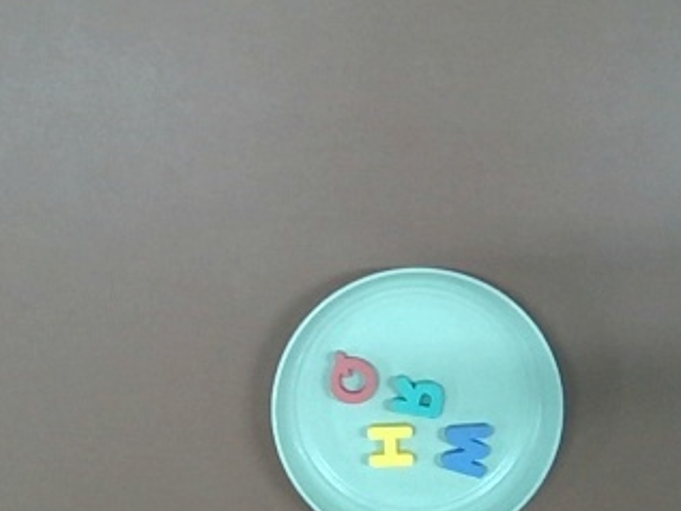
Give the 3D distance separating the spot at pixel (544, 464) and the spot at pixel (598, 138).
A: 12.4 cm
B: 22.8 cm
B: 22.8 cm
how far the spot at pixel (265, 484) from the spot at pixel (432, 473)
A: 12.1 cm
B: 3.2 cm
C: 23.5 cm
D: 6.2 cm
A: 12.1 cm
What depth would a depth sensor at the camera report for the spot at pixel (69, 305)?
A: 31.3 cm
B: 58.5 cm
B: 58.5 cm
Can you tell how far the spot at pixel (587, 198) is from the camera?
A: 27.4 cm
B: 58.3 cm
B: 58.3 cm
Next, the distance between the spot at pixel (374, 101) and the spot at pixel (69, 305).
A: 54.3 cm
B: 114.5 cm
C: 25.8 cm
C: 25.8 cm
Is it more than 130 cm from the camera to the spot at pixel (374, 101)?
A: No
B: Yes
A: No
